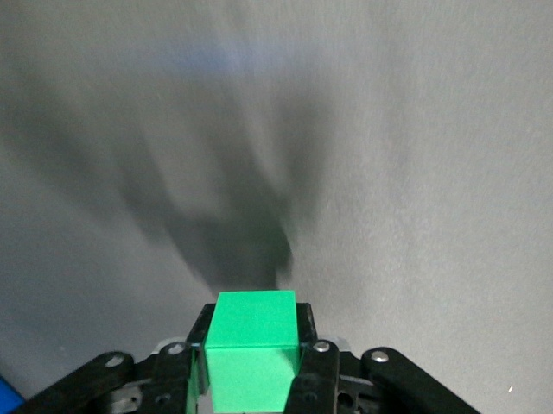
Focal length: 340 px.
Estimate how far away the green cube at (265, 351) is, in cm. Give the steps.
True size ≈ 3.5 cm
Edges: (203, 353), (300, 350)
Apparent size = √((300 − 203)² + (353 − 350)²) = 97 px
Depth = focal length × true size ÷ apparent size = 340 × 3.5 ÷ 97 = 12.3 cm
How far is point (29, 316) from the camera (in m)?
0.197
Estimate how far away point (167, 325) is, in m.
0.197
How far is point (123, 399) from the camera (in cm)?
10.4
